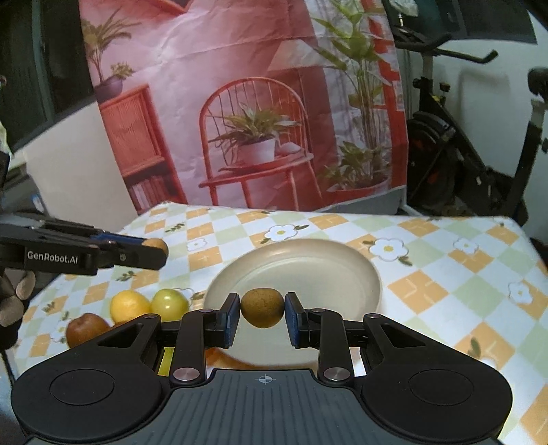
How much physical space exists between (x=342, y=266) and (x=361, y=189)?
89.3cm

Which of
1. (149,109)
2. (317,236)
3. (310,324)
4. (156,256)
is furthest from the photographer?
(149,109)

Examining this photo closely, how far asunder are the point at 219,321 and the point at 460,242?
1.167 ft

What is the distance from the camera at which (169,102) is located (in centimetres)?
76.1

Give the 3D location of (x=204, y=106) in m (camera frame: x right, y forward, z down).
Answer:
(-0.203, 0.797, -0.467)

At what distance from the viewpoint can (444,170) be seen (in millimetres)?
920

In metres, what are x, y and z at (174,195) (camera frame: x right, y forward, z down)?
(-0.333, 0.922, -0.164)

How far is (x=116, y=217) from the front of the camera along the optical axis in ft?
3.93

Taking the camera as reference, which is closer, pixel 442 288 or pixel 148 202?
pixel 442 288

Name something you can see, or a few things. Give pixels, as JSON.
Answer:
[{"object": "grey glove", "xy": [14, 301]}]

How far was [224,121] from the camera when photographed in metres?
0.84

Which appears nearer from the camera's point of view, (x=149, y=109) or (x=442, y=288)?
(x=442, y=288)

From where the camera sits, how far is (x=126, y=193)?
115.5cm

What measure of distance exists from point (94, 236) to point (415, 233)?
1.328 feet

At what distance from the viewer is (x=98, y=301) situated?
364 millimetres

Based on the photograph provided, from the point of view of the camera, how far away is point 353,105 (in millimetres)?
897

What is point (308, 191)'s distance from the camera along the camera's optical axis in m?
1.04

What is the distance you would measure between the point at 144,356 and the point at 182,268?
0.35 meters
